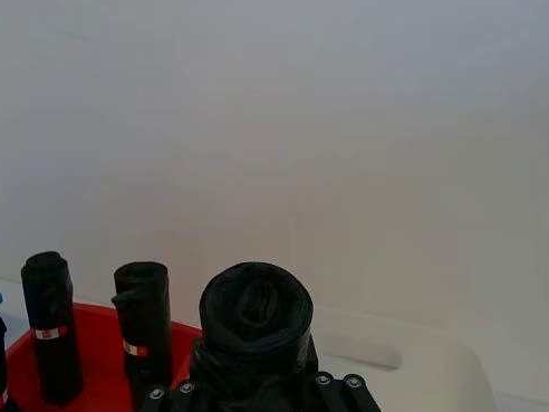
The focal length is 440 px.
Question: Give me the direct distance from the spot at pixel (547, 375) to the spot at pixel (108, 3).
a) 1.25 m
b) 2.49 m
c) 4.96 m
d) 0.63 m
Answer: d

Question: The spot at pixel (499, 54) — depth?
a) 0.79 m
b) 0.40 m
Answer: b

Question: Tell me: the spot at pixel (354, 312) or the spot at pixel (108, 3), which is nearer the camera?
a) the spot at pixel (354, 312)
b) the spot at pixel (108, 3)
Answer: b

Question: How far from the camera would you say the spot at pixel (314, 141) is?
a) 0.46 m
b) 1.37 m
c) 0.80 m
d) 2.36 m
Answer: a

